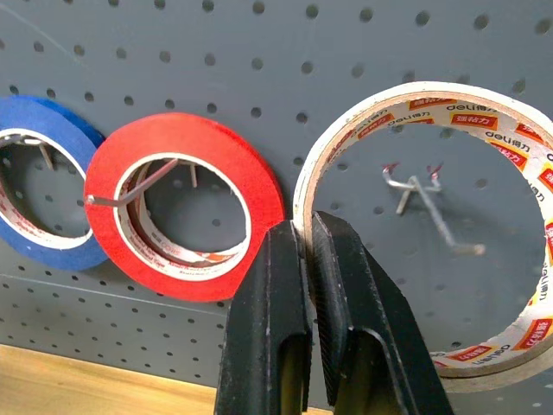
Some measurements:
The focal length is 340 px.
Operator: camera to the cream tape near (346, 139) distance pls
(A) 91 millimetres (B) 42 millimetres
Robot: (A) 91 millimetres
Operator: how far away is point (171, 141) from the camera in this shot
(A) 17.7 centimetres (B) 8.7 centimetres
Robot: (A) 17.7 centimetres
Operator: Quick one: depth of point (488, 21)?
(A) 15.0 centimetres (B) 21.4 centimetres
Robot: (A) 15.0 centimetres
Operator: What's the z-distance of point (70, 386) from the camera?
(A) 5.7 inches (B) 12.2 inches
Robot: (B) 12.2 inches
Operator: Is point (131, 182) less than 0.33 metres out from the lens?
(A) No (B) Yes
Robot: (B) Yes
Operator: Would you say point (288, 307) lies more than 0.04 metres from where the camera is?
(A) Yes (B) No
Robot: (A) Yes
